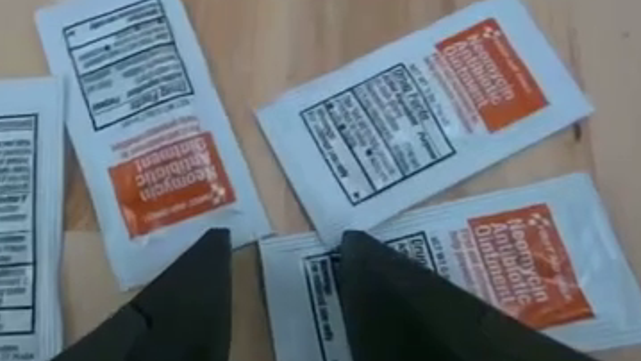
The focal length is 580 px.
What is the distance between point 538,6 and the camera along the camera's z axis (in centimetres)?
11.8

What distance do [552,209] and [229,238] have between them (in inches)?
2.29

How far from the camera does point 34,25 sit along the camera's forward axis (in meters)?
0.113

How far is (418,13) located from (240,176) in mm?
48

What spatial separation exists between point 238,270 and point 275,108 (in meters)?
0.032

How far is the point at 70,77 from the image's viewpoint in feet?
0.365

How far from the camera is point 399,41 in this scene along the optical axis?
117 mm

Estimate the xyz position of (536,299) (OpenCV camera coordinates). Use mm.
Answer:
(37, 20, 108)

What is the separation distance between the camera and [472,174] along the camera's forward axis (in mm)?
112

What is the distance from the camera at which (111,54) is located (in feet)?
0.369

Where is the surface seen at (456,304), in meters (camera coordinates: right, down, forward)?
(0.017, 0.016, 0.079)

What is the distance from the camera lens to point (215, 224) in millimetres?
108

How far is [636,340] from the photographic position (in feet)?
0.352

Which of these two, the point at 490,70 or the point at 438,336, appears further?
the point at 490,70

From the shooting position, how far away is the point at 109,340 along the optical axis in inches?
2.50

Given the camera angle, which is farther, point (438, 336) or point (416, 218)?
point (416, 218)

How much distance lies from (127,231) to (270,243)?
0.089 ft

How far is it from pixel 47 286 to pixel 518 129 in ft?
0.303

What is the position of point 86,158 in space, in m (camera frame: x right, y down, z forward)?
(-0.046, -0.004, 0.108)

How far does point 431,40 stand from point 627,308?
5.8 centimetres
